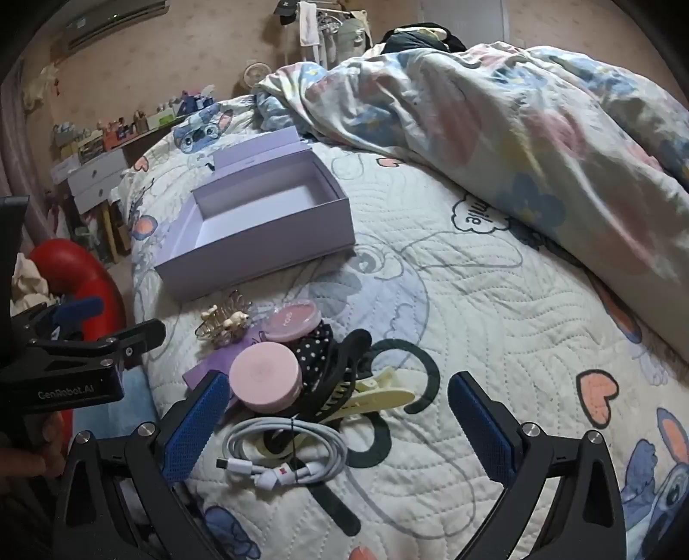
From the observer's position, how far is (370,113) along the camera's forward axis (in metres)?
0.48

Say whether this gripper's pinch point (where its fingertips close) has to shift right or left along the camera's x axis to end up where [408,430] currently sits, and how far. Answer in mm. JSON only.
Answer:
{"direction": "right", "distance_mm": 48}

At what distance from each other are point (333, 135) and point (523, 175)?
18.12 inches

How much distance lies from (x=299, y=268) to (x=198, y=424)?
0.22 metres

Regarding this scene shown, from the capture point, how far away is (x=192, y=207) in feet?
1.23

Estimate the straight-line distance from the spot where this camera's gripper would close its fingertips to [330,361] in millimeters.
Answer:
60

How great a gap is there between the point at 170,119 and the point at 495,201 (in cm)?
181.5

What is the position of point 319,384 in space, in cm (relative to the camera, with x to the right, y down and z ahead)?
(-1.3, 5.9, 16.7)

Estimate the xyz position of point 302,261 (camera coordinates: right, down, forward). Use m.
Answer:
(-0.040, -0.036, 0.282)

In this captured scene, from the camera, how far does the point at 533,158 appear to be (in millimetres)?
232

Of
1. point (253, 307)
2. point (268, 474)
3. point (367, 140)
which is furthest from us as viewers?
point (367, 140)

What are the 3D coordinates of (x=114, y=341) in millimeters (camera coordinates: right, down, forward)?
(-120, 25, 103)

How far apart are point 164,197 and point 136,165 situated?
281 millimetres

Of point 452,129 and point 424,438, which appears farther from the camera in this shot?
point 452,129

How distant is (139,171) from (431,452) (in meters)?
0.92

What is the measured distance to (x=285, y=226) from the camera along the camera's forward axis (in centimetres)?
25.0

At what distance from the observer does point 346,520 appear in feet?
0.40

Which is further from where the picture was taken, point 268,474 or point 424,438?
point 424,438

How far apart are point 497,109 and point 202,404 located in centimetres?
43.5

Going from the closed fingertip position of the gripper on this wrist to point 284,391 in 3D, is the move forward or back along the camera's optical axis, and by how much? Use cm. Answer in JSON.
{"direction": "forward", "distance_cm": 2.9}

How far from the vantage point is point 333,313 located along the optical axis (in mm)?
242

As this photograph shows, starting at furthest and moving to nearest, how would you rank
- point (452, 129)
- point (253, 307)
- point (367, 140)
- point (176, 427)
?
point (367, 140) → point (452, 129) → point (253, 307) → point (176, 427)

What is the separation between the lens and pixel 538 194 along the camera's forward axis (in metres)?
0.25

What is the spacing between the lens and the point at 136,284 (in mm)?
302

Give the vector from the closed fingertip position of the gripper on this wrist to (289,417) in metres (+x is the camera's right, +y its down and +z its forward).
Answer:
(-0.033, 0.040, 0.023)

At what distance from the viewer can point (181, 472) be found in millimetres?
58

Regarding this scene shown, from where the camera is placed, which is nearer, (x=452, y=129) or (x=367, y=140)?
(x=452, y=129)
